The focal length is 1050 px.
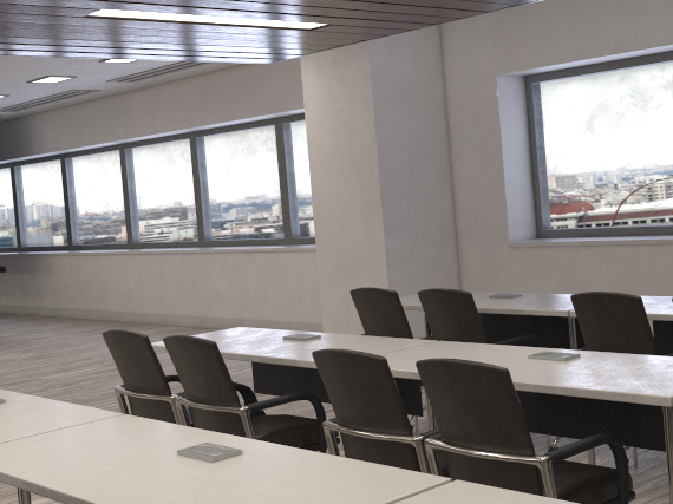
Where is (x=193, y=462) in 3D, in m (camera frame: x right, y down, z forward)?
(-0.38, 0.56, 2.85)

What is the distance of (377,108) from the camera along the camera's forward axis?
8.65 meters

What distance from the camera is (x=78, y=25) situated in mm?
5696

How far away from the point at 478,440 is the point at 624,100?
5676mm

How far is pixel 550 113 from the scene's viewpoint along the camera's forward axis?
8836 mm

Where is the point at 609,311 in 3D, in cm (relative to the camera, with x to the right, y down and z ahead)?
(120, 26, 453)

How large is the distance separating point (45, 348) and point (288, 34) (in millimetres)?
6566

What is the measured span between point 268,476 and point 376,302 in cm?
309

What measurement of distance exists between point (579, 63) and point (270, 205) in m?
4.75

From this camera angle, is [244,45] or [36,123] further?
[36,123]

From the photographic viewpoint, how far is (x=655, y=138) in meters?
8.07

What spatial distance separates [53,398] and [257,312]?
3.37 meters

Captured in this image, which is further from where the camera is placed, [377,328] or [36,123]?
[36,123]

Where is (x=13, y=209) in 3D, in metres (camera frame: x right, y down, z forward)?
(-5.15, -0.69, 17.23)

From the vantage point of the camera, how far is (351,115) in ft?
29.0

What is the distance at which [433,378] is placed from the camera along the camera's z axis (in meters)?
3.25

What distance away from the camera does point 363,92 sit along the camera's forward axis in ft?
28.6

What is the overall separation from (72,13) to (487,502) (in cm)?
390

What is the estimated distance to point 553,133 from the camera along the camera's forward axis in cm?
884

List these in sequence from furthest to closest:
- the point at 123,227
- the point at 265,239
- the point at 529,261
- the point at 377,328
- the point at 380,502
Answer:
the point at 123,227
the point at 265,239
the point at 529,261
the point at 377,328
the point at 380,502

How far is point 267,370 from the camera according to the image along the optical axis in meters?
5.54

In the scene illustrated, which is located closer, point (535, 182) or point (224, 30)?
point (224, 30)

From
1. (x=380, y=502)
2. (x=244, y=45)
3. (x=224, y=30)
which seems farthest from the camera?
(x=244, y=45)
